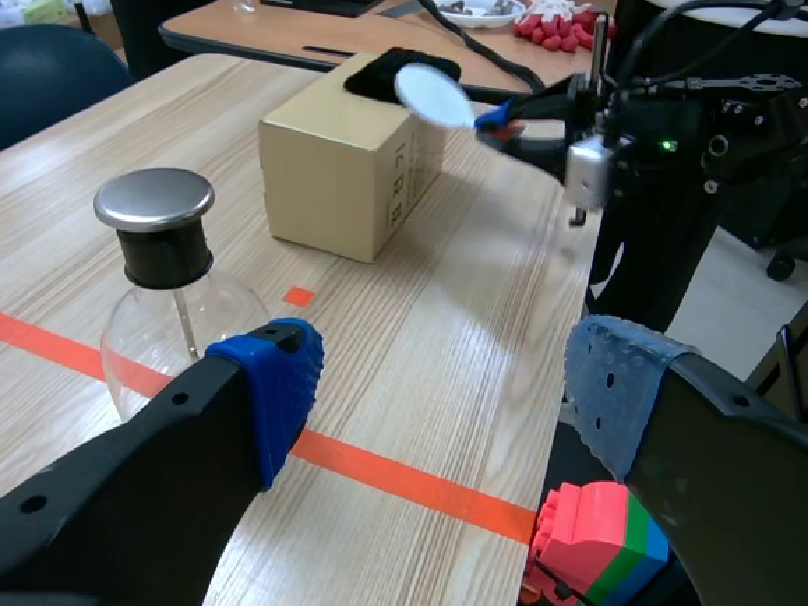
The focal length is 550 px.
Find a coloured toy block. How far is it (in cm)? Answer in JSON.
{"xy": [593, 546], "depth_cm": 25.2}
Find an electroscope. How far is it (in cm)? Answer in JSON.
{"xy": [161, 274], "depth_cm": 24.8}
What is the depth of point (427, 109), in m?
0.41
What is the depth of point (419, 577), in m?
0.28
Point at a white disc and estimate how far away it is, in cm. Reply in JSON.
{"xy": [433, 92], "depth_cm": 43.3}
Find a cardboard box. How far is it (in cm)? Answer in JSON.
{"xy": [348, 161], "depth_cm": 40.2}
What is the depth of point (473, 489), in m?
0.31
